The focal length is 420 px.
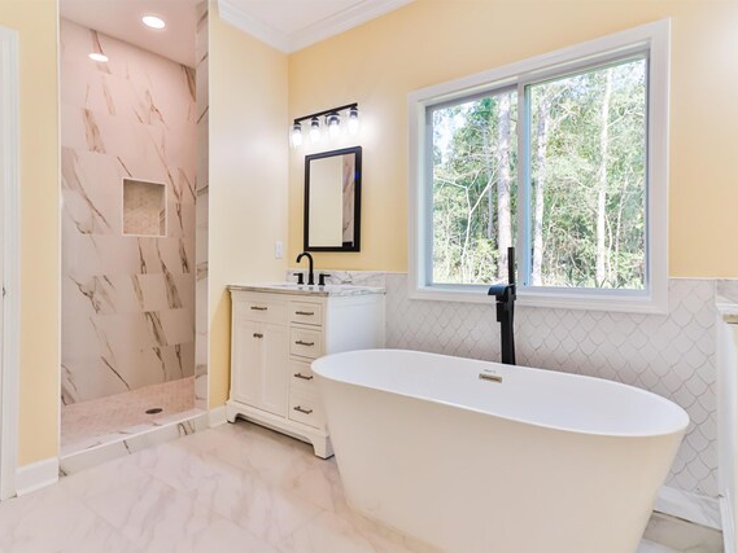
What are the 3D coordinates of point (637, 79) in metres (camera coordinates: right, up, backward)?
(1.33, 0.98, -2.11)

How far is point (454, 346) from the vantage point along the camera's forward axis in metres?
2.55

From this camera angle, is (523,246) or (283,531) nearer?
(283,531)

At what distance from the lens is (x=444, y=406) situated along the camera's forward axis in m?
1.59

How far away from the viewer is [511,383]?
2105 mm

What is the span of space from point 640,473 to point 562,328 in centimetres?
97

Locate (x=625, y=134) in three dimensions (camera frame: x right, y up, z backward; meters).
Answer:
(1.29, 0.72, -2.14)

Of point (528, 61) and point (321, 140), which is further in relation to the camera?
point (321, 140)

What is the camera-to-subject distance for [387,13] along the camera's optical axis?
2834mm

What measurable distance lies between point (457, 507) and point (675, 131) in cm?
188

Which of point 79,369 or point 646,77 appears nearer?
point 646,77

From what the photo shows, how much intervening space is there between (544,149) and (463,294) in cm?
93

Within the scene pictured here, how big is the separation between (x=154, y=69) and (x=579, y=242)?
3.66m

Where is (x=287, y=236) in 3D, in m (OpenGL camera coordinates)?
(-0.68, 0.33, -3.40)

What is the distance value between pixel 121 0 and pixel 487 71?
2.53 metres

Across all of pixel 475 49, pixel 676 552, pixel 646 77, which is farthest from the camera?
pixel 475 49

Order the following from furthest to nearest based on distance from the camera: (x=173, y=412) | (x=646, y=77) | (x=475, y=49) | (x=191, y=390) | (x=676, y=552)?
(x=191, y=390) → (x=173, y=412) → (x=475, y=49) → (x=646, y=77) → (x=676, y=552)

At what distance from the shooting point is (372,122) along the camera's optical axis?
2922 millimetres

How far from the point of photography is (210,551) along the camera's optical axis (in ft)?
5.21

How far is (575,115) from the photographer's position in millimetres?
2281

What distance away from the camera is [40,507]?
183 cm

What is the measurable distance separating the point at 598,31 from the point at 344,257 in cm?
196

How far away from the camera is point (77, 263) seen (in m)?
3.13
